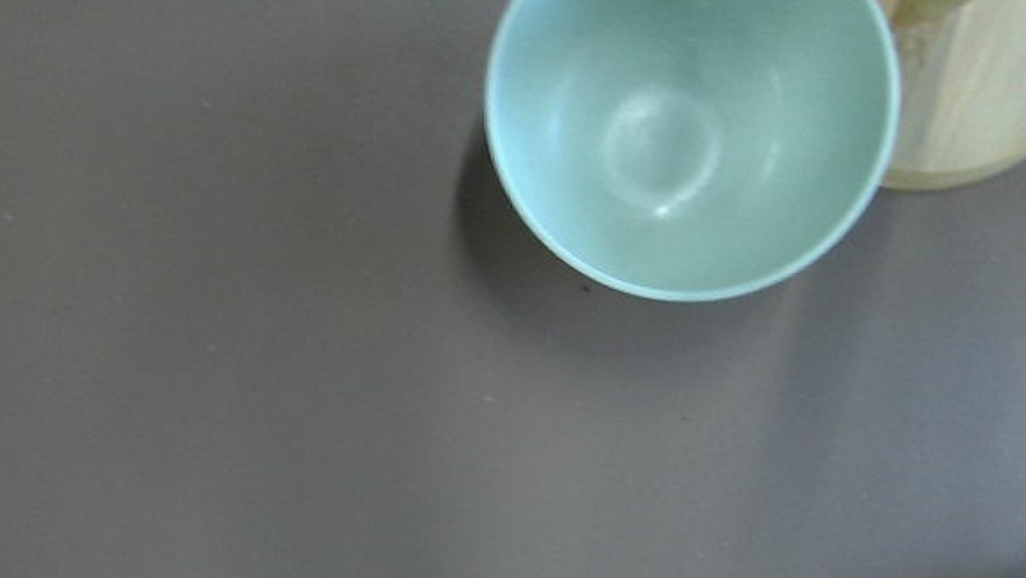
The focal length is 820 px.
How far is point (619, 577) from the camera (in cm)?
33.1
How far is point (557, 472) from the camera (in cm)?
33.0
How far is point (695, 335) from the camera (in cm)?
32.8
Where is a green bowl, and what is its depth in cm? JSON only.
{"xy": [690, 114], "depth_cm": 31.5}
